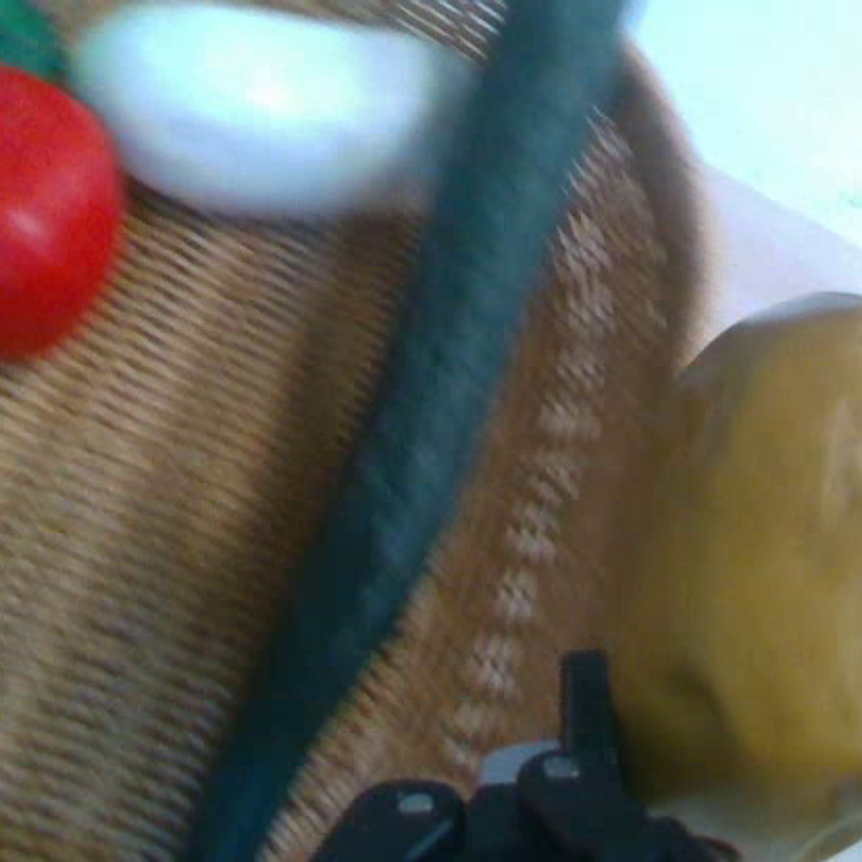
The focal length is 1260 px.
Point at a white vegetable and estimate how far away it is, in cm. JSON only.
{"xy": [269, 103], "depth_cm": 35.2}
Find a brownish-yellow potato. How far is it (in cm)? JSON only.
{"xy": [819, 561], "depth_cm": 14.5}
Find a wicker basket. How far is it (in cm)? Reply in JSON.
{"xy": [59, 627], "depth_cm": 33.9}
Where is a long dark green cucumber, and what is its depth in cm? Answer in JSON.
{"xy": [423, 415], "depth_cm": 33.4}
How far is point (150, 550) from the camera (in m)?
0.354
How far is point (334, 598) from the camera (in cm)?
32.4
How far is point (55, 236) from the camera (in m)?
0.314
